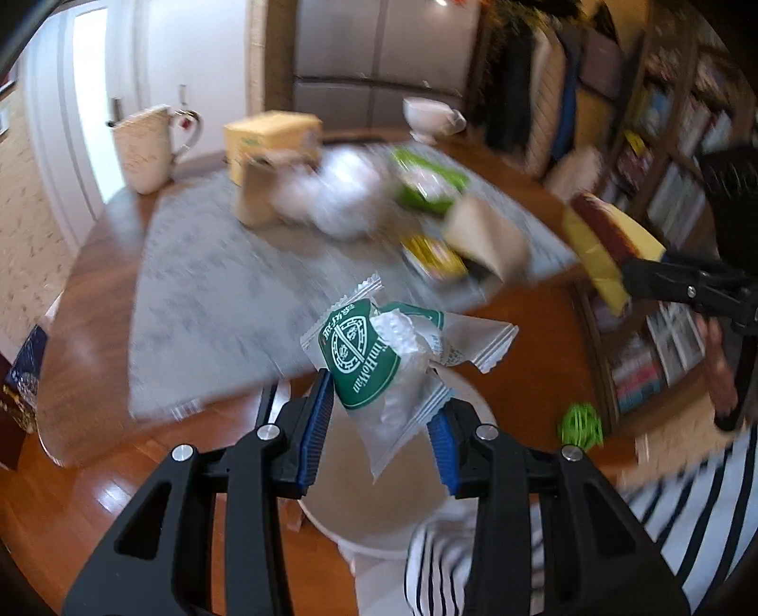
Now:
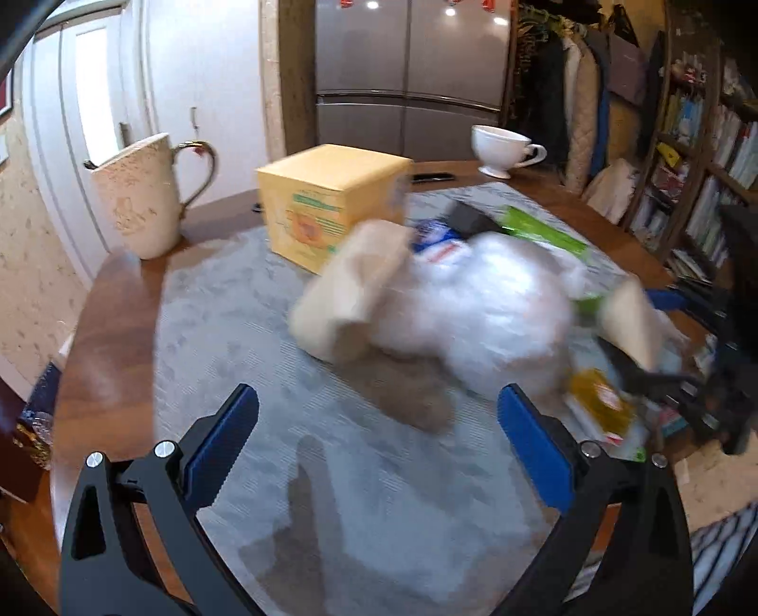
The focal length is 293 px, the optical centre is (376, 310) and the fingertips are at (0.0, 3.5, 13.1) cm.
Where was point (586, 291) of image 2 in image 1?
[443, 198]
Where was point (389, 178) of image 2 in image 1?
[302, 128]
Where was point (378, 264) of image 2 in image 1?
[271, 162]
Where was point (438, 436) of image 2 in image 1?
[302, 260]
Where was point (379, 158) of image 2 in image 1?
[299, 119]
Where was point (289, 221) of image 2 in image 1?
[239, 156]
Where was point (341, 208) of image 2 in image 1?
[266, 145]
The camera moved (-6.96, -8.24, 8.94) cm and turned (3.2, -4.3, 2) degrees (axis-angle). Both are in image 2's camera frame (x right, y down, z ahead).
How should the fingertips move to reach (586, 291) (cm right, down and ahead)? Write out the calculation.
In image 1: (443, 198)
Lens distortion: too large to triangulate
Depth by eye ~ 16.6 cm
Right of the camera ~ 14.8 cm
Down from the camera ~ -1.3 cm
Offset = (right, down, depth) - fingertips = (14.8, -1.3, 16.6) - (0.0, 3.5, 13.1) = (14.8, -4.8, 3.5) cm
Between the fingers? no
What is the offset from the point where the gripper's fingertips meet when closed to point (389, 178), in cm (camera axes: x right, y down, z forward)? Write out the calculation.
In image 1: (302, 128)
Lens distortion: too large to triangulate
Depth by eye ~ 17.1 cm
Right of the camera ~ 0.8 cm
Down from the camera ~ -8.3 cm
Offset = (right, down, depth) - fingertips = (0.8, -8.3, 17.1) - (0.0, 3.5, 13.1) = (0.8, -11.8, 4.0) cm
Between the fingers? no
